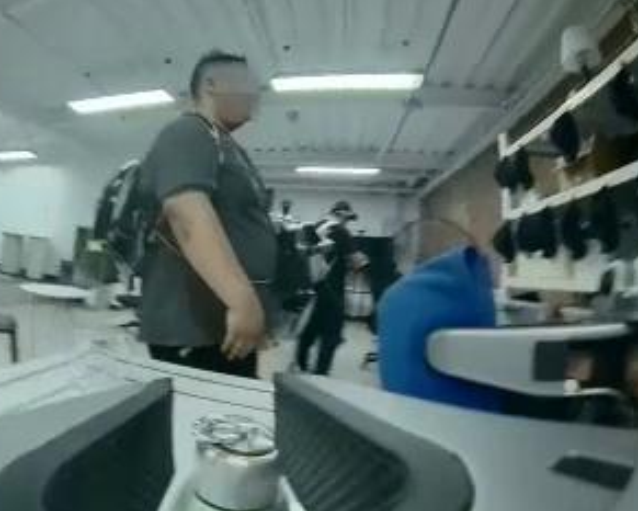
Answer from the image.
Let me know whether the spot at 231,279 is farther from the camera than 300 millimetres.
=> Yes
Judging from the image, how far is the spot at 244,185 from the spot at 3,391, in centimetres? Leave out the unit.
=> 69.9
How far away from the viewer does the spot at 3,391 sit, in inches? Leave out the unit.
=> 12.1
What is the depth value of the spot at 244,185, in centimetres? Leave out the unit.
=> 84.4
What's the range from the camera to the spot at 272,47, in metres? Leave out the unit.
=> 2.482
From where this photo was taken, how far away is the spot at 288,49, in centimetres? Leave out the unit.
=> 251.9
